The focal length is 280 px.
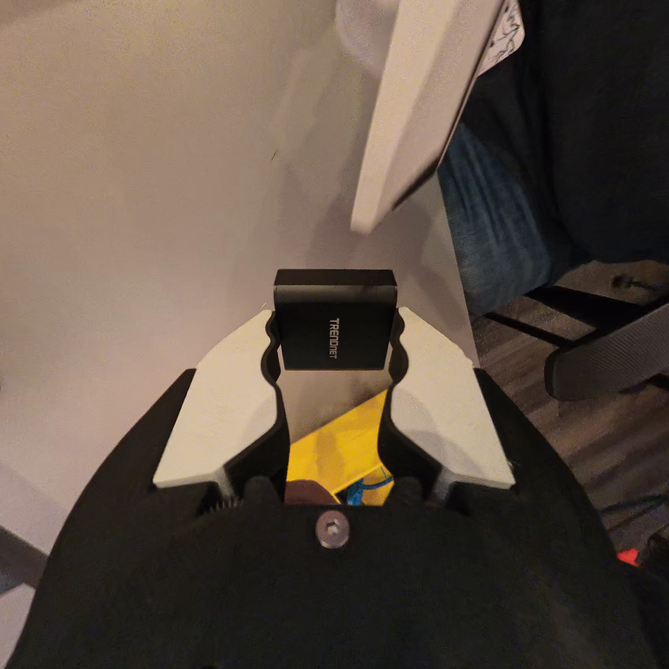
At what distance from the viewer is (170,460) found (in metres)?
0.064

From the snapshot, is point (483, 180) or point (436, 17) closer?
point (436, 17)

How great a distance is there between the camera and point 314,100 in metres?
0.236

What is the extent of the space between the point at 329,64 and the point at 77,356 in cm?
34.0

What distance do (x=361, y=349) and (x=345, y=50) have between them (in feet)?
0.849

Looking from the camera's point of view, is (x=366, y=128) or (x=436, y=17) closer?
(x=436, y=17)

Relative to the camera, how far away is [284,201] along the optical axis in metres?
0.258

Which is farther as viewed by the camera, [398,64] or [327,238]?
[327,238]

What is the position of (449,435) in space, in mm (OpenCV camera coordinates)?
(28, 25, 69)

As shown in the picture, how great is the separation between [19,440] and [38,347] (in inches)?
4.16

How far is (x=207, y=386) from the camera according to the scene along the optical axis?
8.3 cm

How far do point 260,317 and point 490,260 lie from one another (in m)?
0.319

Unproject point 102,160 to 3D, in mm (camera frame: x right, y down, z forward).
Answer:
(-181, -136, 219)

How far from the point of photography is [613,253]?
1.000ft

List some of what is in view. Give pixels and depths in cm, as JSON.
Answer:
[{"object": "black switch", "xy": [335, 325], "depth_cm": 12.3}]

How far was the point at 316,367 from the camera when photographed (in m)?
0.140

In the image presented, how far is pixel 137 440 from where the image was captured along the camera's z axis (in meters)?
0.068

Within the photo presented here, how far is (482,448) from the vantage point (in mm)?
66
